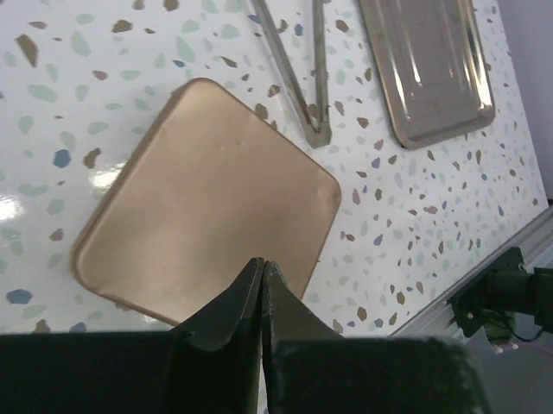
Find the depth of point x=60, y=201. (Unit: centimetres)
28 centimetres.
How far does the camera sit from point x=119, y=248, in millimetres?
230 millimetres.
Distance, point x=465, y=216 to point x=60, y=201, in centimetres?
55 centimetres.
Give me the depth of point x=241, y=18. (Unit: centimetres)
37 centimetres.
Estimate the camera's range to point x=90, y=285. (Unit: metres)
0.22 metres.
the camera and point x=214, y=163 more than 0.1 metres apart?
Yes.
